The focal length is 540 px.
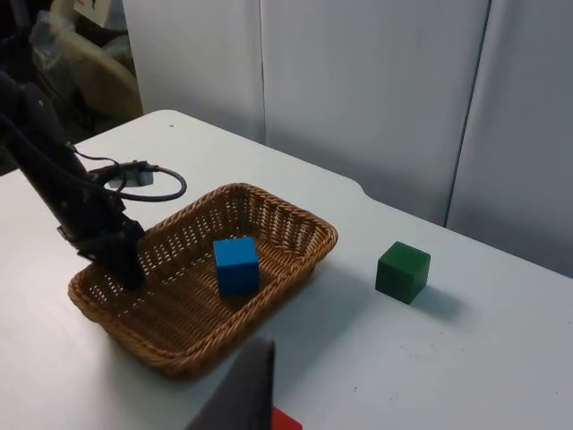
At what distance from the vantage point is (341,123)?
0.949 m

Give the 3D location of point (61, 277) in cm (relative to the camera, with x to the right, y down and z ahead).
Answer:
(-29.7, 6.2, 72.8)

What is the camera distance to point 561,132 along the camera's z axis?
71.6cm

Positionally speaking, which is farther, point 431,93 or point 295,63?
point 295,63

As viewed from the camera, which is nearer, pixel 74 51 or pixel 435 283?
pixel 435 283

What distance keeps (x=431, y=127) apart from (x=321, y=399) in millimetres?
465

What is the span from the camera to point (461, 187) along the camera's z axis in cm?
85.0

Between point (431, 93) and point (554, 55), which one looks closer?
point (554, 55)

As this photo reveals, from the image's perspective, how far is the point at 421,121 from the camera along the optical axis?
2.766 feet

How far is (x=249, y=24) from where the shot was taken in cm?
98.8

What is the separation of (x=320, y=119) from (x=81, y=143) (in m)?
0.452

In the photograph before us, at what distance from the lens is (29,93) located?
527 millimetres

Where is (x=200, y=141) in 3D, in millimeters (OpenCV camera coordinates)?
(-164, -172, 1049)

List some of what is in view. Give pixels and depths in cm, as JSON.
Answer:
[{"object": "basket", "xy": [308, 236], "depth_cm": 73.3}, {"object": "blue cube", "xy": [235, 264], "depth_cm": 65.4}]

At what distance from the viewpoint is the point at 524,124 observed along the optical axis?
743mm

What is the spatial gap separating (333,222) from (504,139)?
26.8 centimetres

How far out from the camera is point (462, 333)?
2.137 feet

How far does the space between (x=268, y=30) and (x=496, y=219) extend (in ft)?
1.650
